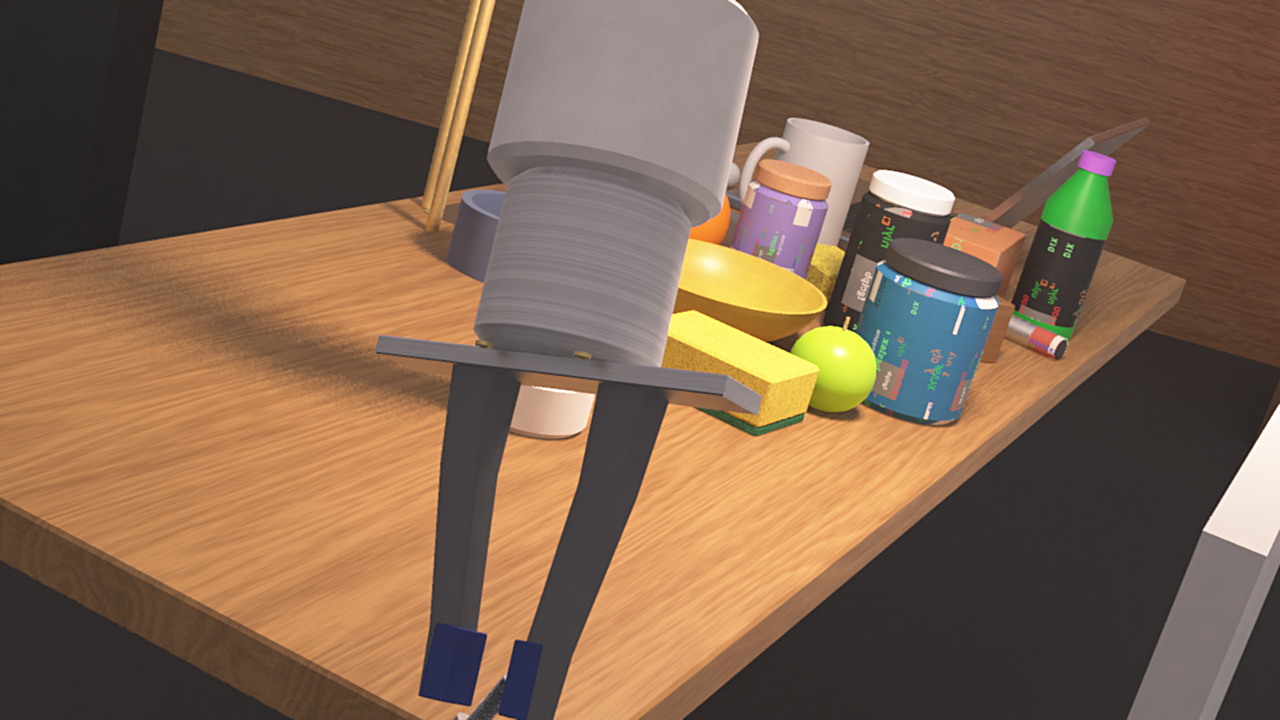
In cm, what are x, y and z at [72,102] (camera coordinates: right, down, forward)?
(-79.5, -36.1, 252.7)

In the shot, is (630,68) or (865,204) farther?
(865,204)

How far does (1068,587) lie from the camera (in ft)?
9.106

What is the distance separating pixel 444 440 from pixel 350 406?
1.575 ft

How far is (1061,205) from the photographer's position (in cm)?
155.9

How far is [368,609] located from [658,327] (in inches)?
12.47

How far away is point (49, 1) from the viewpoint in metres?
2.514

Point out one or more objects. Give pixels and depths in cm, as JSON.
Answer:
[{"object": "sponge", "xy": [746, 365], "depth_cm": 113.9}, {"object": "jar", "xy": [783, 215], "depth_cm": 142.0}]

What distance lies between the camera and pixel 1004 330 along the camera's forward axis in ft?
4.769

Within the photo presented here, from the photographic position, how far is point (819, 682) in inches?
88.20

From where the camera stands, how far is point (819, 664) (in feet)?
7.507

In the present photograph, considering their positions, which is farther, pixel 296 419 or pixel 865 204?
pixel 865 204

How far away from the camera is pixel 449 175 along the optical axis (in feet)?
4.472

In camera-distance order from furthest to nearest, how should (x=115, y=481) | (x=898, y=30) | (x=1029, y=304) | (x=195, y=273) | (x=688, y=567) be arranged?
1. (x=898, y=30)
2. (x=1029, y=304)
3. (x=195, y=273)
4. (x=688, y=567)
5. (x=115, y=481)

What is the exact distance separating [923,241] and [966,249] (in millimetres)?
252

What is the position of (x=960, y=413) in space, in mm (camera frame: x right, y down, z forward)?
(227, 38, 1275)

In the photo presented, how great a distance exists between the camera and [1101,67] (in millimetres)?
4458

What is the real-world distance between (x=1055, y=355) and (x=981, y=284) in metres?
0.319
